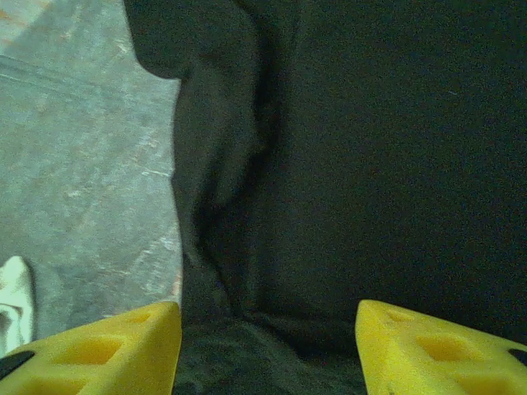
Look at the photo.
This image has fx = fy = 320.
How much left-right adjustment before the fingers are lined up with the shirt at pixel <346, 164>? Close to 33 millimeters right.
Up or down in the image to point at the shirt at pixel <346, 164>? Up, toward the shirt at pixel <346, 164>.
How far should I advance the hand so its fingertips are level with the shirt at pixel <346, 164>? Approximately 58 millimeters.
